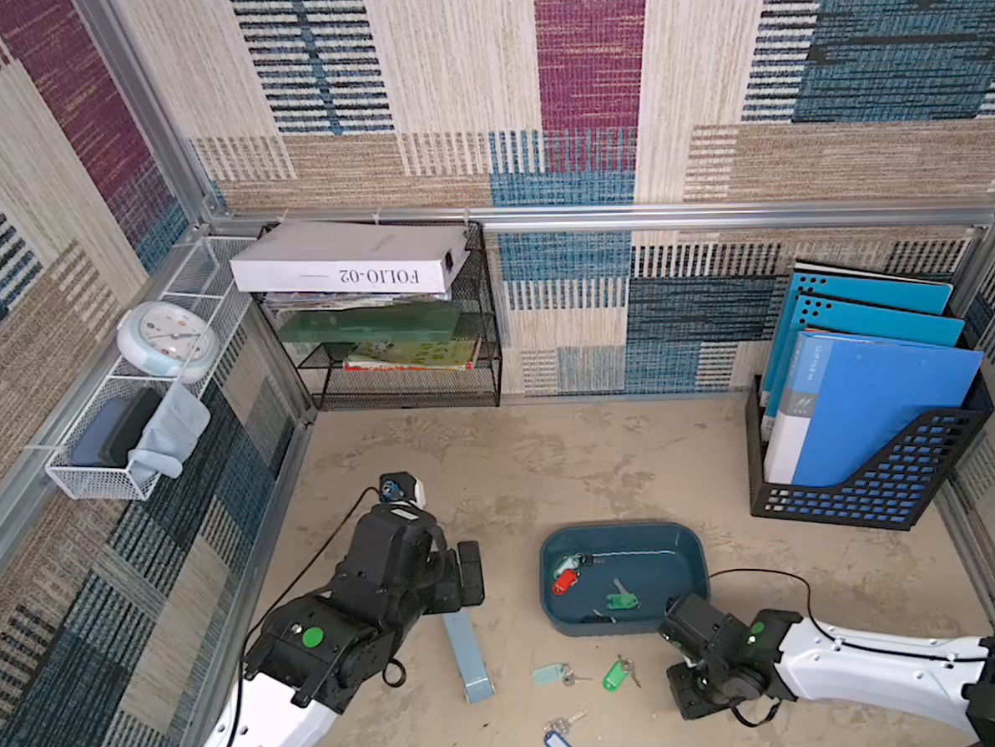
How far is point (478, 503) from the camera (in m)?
1.082
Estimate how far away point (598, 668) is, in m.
0.901
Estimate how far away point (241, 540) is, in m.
1.053
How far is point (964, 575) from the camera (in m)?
0.998
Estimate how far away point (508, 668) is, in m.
0.903
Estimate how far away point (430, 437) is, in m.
1.177
